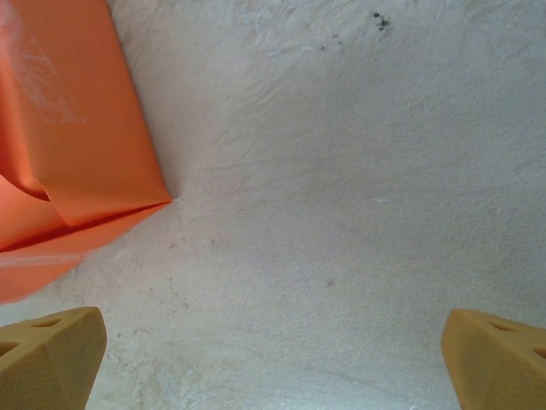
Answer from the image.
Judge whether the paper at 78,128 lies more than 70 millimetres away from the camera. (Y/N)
Y

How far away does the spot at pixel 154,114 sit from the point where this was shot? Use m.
It's 0.190 metres away.

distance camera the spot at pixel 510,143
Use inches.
4.3 inches.

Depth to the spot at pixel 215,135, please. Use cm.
Its depth is about 16.8 centimetres.

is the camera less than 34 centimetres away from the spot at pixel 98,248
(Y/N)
Y

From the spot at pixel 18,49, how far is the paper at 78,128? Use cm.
It's about 3.8 centimetres.

